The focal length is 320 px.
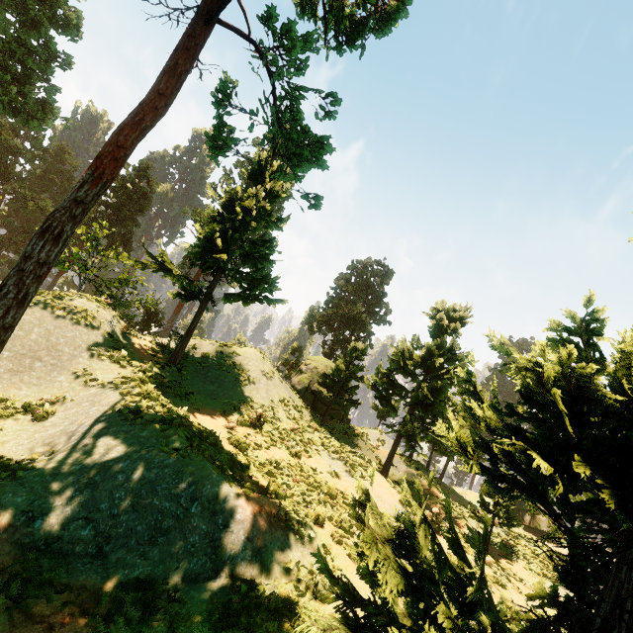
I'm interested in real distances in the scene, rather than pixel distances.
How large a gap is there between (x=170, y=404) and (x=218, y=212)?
824 cm

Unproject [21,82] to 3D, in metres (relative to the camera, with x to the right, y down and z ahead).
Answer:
(-23.77, -18.83, 25.48)

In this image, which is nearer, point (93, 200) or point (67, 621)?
point (67, 621)

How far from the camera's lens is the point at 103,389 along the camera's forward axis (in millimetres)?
10883

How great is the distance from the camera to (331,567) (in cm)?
750

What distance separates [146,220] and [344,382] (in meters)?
71.5

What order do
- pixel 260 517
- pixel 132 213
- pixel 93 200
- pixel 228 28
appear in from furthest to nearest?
pixel 132 213, pixel 228 28, pixel 93 200, pixel 260 517

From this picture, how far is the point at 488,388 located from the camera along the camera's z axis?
70.6 meters

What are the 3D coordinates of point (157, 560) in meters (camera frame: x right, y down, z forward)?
(-3.22, 4.95, 6.43)

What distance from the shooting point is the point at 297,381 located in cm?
2434

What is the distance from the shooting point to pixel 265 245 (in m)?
16.2

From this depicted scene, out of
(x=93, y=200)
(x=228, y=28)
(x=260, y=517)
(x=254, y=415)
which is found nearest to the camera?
(x=260, y=517)

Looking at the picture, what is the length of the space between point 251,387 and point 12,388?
364 inches

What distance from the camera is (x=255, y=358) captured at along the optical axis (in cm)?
1884

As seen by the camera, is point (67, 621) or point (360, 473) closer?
point (67, 621)

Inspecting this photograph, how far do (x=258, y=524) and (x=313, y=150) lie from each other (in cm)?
1029

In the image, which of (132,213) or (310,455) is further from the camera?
(132,213)

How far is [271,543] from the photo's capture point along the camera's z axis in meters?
7.12

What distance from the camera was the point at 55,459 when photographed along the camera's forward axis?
25.0 ft

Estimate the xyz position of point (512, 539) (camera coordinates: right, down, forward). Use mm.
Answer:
(9678, 10994, 15602)

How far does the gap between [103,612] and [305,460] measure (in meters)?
8.92

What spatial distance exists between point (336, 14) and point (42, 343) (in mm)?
16022

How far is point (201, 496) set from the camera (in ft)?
24.0
